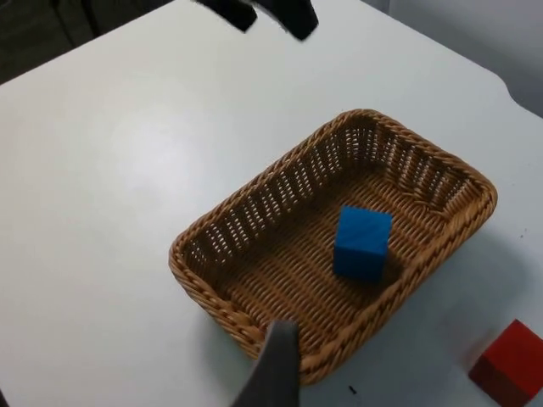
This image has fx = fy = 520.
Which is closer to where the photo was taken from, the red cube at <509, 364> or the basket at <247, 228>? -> It's the red cube.
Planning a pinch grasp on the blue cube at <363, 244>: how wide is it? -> Looks like 5.0 cm.
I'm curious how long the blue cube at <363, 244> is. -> Around 7.4 cm long.
